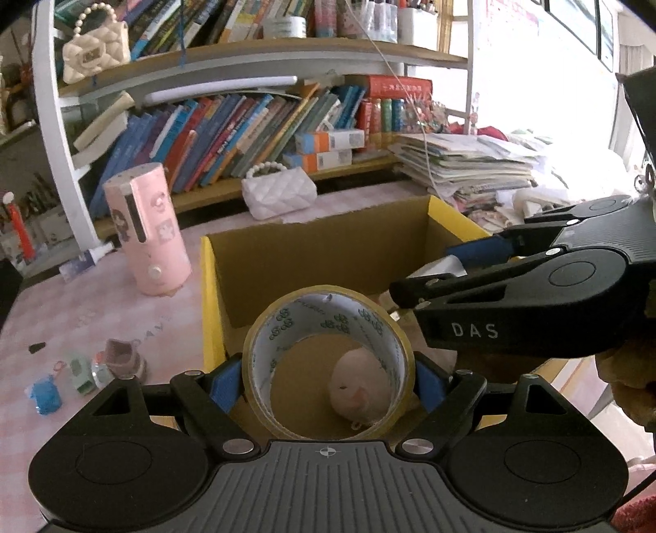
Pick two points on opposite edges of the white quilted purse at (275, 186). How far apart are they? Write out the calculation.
Real span ≈ 12.7 cm
Endpoints: (242, 197), (309, 177)
Span in pixels = √((309 - 242)² + (197 - 177)²) = 70 px
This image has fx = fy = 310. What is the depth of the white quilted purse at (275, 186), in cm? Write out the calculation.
Distance = focal length × real span / span in pixels = 310 × 12.7 / 70 = 56.2 cm
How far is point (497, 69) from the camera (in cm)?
95.5
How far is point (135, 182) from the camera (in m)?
0.281
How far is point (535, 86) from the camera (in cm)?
108.3
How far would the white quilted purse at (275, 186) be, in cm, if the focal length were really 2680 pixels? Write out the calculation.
Distance = focal length × real span / span in pixels = 2680 × 12.7 / 70 = 486.2 cm
